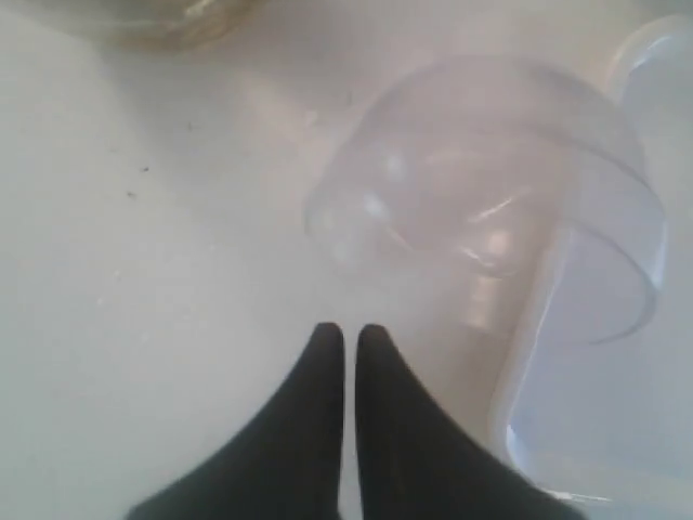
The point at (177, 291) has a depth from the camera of 177 millimeters.
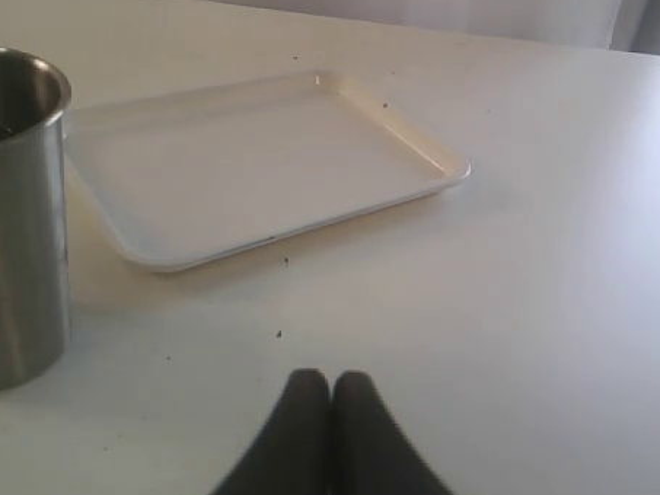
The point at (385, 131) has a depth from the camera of 532 millimeters.
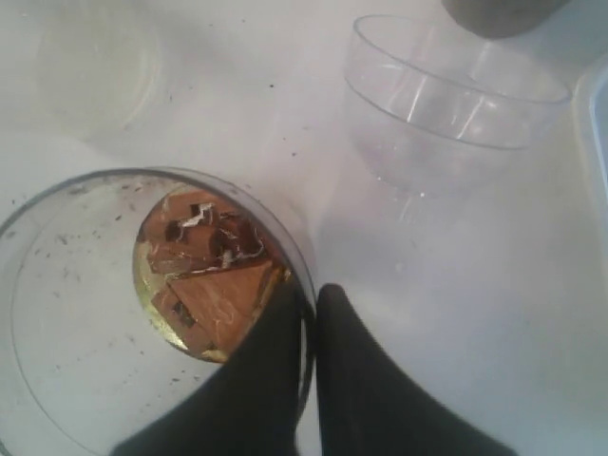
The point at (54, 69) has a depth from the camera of 285 millimeters.
